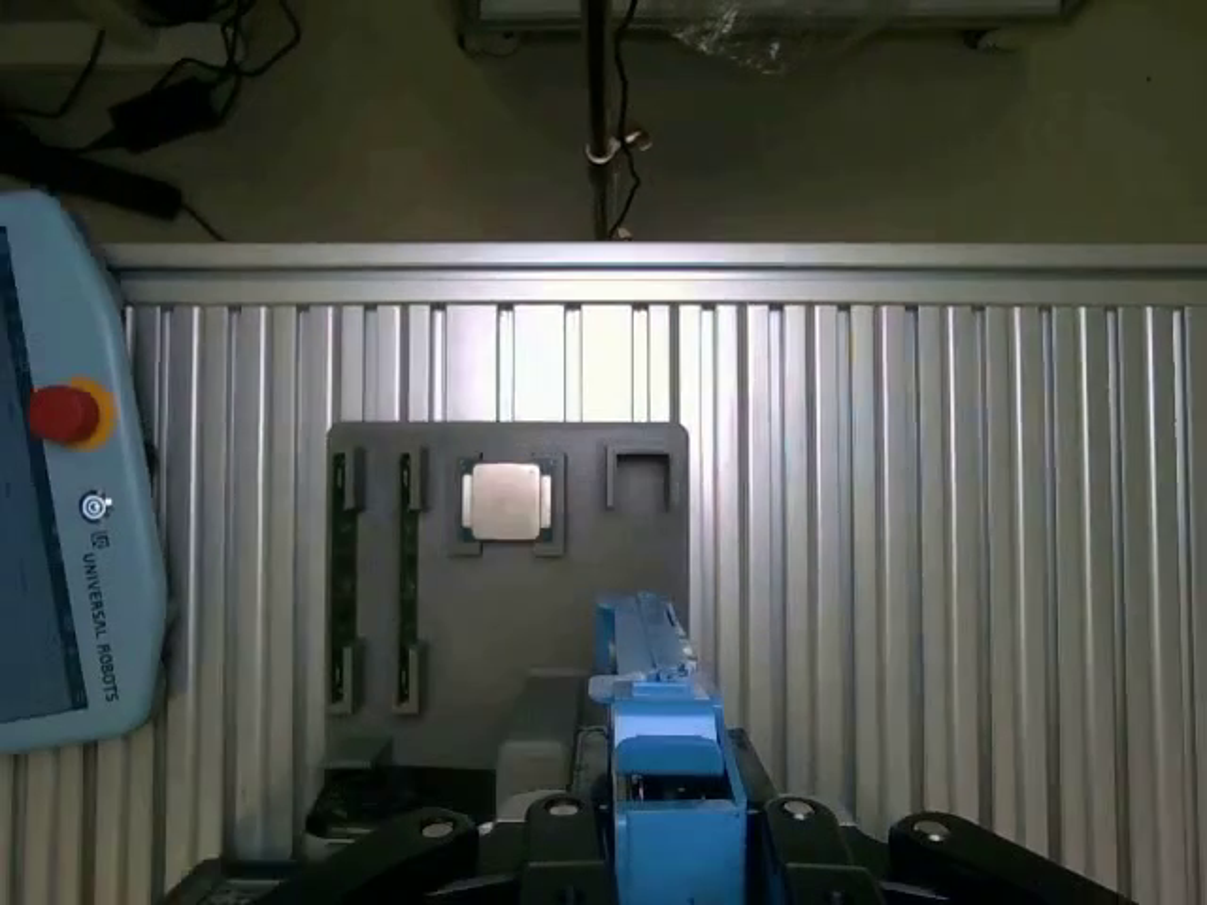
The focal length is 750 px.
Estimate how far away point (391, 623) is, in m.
0.415
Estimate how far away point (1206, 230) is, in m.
1.280
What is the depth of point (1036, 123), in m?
1.295
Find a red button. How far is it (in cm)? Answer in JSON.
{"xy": [65, 413], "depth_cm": 37.2}
